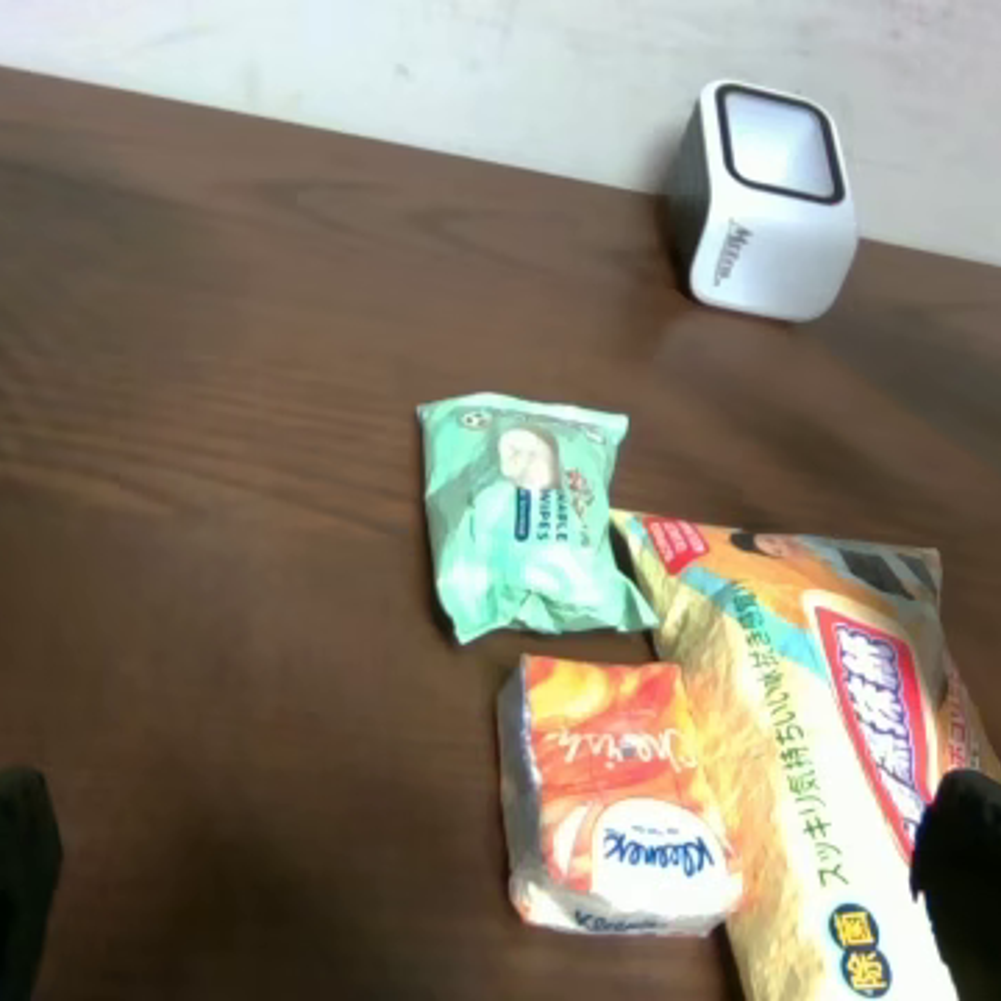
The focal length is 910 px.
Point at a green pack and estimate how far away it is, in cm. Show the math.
Position in the image: (521, 457)
Edge pixels: (428, 526), (608, 506)
Span in pixels = √((608 - 428)² + (526 - 506)²) = 181 px
True span ≈ 6.2 cm
Distance from the camera = focal length × true span / span in pixels = 910 × 6.2 / 181 = 31.2 cm
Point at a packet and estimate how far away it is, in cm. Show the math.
Position in the image: (621, 852)
Edge pixels: (612, 669), (627, 932)
Span in pixels = √((627 - 612)² + (932 - 669)²) = 263 px
True span ≈ 7.1 cm
Distance from the camera = focal length × true span / span in pixels = 910 × 7.1 / 263 = 24.6 cm
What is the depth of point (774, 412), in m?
0.44
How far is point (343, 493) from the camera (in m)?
0.33
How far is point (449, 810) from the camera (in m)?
0.25
